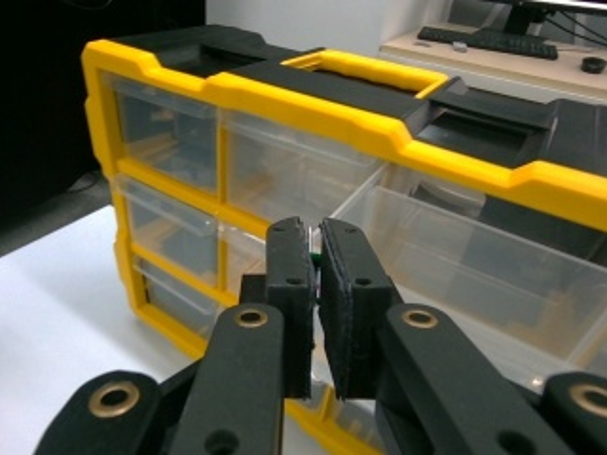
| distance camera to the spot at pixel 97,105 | 33.4 centimeters |
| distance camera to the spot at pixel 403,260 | 22.7 centimeters |
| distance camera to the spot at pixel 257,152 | 28.1 centimeters |
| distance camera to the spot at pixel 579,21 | 156.0 centimeters |
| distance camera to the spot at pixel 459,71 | 124.5 centimeters |
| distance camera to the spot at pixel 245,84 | 25.6 centimeters |
